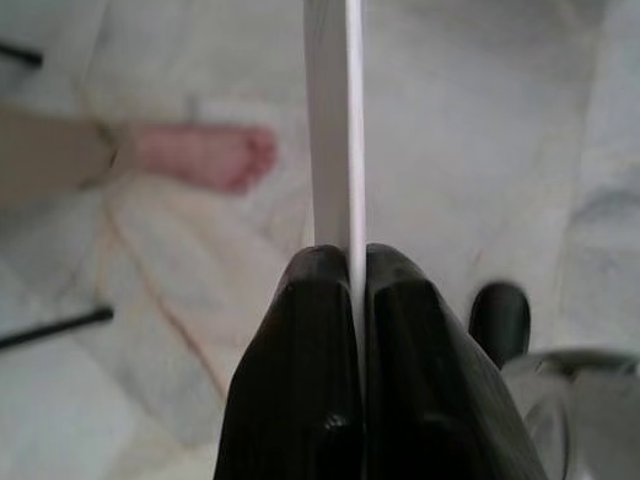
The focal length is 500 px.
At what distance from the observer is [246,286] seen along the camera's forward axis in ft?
2.362

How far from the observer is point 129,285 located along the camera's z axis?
0.769 m

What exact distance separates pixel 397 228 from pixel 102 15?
602mm

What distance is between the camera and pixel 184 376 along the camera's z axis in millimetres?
749

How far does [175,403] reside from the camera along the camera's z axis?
0.755 meters

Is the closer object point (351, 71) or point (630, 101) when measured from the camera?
point (351, 71)

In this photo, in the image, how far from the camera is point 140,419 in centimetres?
77.3

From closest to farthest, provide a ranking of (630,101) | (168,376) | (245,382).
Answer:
1. (245,382)
2. (630,101)
3. (168,376)

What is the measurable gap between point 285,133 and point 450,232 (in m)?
0.262

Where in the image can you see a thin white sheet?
(333, 80)

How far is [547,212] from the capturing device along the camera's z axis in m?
0.631

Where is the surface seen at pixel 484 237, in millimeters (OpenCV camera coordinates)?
(210, -3, 646)

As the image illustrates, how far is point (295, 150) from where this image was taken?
698mm

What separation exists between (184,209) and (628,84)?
1.993 feet

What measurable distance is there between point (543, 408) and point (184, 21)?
2.382 ft

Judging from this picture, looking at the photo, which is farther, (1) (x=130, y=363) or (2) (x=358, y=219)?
(1) (x=130, y=363)

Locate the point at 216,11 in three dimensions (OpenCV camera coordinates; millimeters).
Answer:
(-156, -346, 747)

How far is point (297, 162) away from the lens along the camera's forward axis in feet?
2.288
